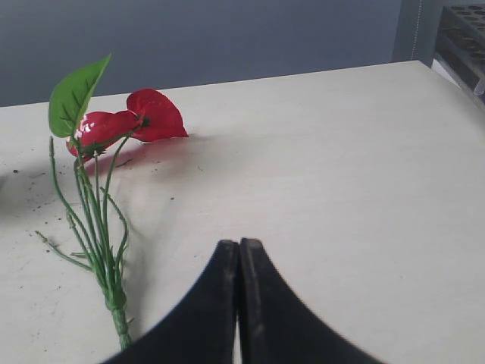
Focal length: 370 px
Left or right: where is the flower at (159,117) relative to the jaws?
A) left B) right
A)

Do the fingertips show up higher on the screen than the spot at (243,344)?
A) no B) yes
B)

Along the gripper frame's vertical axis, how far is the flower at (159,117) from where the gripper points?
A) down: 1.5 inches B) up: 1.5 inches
A)

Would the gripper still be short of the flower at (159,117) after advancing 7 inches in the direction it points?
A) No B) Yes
B)

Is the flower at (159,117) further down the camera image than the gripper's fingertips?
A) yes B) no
B)

